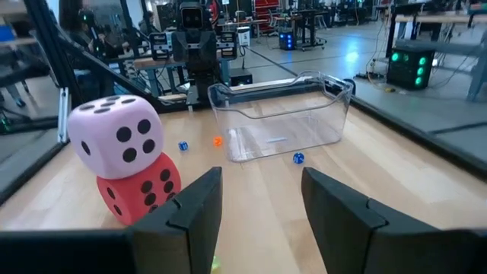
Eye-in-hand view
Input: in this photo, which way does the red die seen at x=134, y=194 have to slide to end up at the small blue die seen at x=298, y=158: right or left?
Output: Right.
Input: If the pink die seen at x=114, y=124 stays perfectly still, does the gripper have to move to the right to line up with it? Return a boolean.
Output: False
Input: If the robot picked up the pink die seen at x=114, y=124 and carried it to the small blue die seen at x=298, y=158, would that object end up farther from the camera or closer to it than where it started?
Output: Farther.
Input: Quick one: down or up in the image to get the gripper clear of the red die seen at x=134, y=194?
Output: Up.
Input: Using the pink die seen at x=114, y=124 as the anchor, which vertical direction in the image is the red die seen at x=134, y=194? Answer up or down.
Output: Down.
